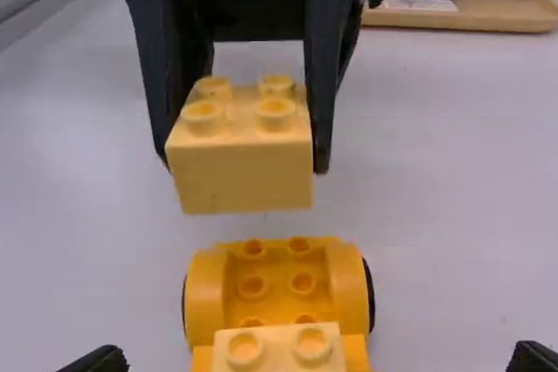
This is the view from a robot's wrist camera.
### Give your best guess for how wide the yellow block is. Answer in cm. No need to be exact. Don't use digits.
three centimetres

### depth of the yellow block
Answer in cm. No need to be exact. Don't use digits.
nine centimetres

